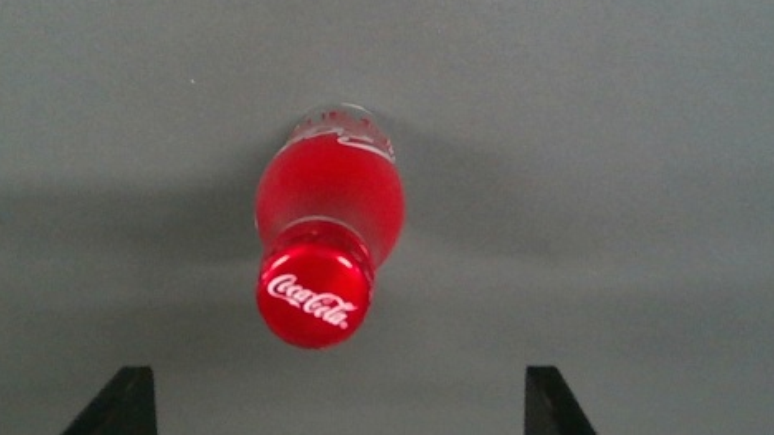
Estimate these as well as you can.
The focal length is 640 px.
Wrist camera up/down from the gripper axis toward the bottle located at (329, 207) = up
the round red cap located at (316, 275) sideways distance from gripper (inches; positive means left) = 0.1
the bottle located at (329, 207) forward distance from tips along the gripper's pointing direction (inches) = 0.9
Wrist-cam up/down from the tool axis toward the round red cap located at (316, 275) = up
